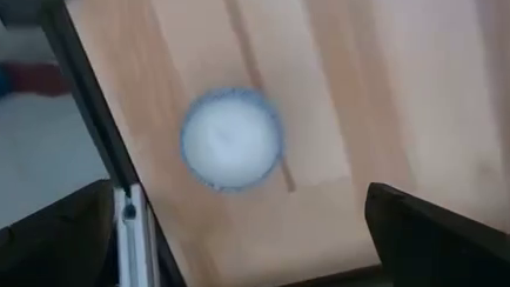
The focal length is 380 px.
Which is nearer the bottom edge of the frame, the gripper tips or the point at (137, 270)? the point at (137, 270)
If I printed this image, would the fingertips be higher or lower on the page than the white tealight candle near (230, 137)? lower
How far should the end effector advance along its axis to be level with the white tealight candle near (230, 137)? 11.4 centimeters
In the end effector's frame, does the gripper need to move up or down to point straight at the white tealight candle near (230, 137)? down
